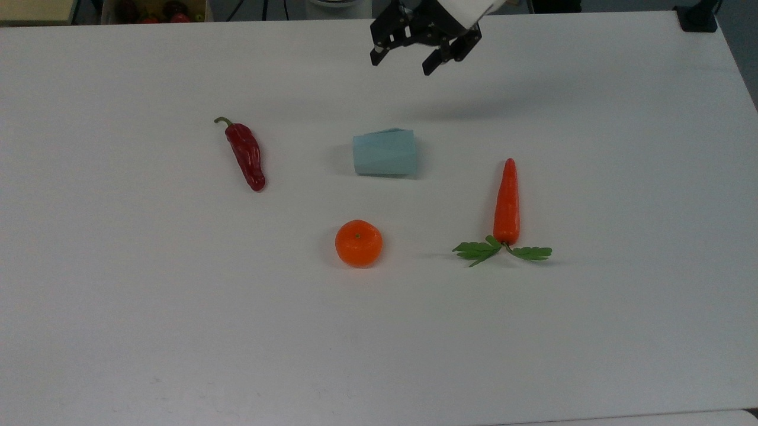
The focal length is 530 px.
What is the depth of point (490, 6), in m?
0.59
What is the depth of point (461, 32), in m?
0.67
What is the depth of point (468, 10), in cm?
57.7
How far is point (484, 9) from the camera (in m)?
0.58
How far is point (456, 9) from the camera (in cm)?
58.0
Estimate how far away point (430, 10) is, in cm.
65.6
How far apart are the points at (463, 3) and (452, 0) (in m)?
0.01
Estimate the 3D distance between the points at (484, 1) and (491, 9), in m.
0.04
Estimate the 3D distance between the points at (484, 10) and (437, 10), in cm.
8.2
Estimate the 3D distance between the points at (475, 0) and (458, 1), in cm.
2.0
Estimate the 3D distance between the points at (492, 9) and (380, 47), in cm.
16.5
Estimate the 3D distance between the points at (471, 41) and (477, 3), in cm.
15.4
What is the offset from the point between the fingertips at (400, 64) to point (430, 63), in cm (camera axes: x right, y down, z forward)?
4.5, -0.5, 0.9
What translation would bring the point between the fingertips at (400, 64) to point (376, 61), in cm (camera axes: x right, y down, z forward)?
-3.5, 0.6, -3.5
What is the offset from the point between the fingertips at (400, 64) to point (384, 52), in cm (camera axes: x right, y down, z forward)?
-2.3, -0.3, -5.2
